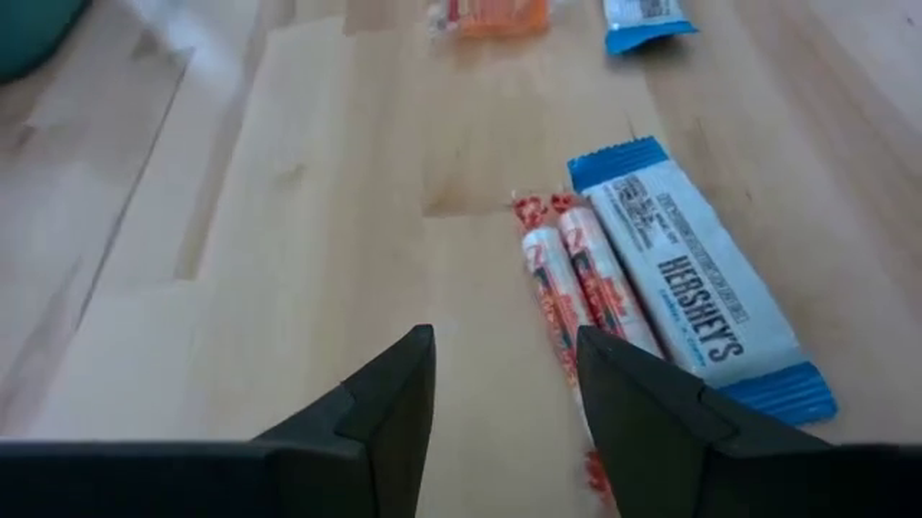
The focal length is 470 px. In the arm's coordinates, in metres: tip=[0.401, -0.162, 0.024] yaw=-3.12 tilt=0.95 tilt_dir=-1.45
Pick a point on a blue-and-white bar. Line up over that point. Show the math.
Blue-and-white bar: pixel (703, 294)
Going straight down, the gripper lands at: (514, 382)
Gap right in the image ≈ 0.053 m
Gap up in the image ≈ 0.018 m
Image right, in the arm's axes = (cos(yaw), sin(yaw)) = (cos(-3.12), sin(-3.12)) = (-1.000, -0.022)
Image up, in the arm's axes = (-sin(yaw), cos(yaw)) = (0.022, -1.000)
Move = gap right × image right + gap up × image up = 0.053 × (-1.000, -0.022) + 0.018 × (0.022, -1.000) = (-0.053, -0.019) m
Goal = tip + move = (0.401, -0.162) + (-0.053, -0.019) = (0.348, -0.181) m
Length of the move = √((-0.053)² + (-0.019)²) = 0.056 m
Lined up already (within 0.02 m)? 0.056 ≥ 0.02, so no
